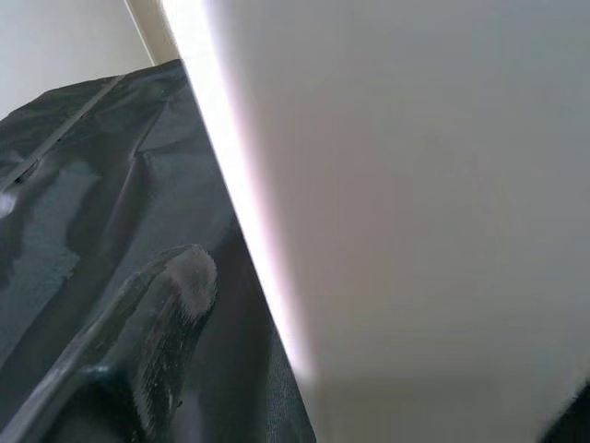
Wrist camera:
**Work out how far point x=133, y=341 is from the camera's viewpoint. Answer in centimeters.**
The picture puts point x=133, y=341 at a depth of 6.1 centimeters.

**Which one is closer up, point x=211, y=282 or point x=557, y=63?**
Looking at point x=211, y=282 and point x=557, y=63, the camera sits closer to point x=557, y=63.

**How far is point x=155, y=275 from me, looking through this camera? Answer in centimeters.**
The camera is separated from point x=155, y=275 by 7.5 centimeters.

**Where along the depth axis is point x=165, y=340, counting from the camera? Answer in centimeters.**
The distance between the camera and point x=165, y=340 comes out to 6.8 centimeters.

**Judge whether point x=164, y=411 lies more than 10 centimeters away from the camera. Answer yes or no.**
No

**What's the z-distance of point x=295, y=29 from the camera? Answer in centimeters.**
The range from the camera to point x=295, y=29 is 4.1 centimeters.

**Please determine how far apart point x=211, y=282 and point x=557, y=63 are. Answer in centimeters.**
Point x=211, y=282 and point x=557, y=63 sit about 8.1 centimeters from each other.

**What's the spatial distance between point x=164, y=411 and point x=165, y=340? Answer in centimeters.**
The straight-line distance between point x=164, y=411 and point x=165, y=340 is 1.4 centimeters.

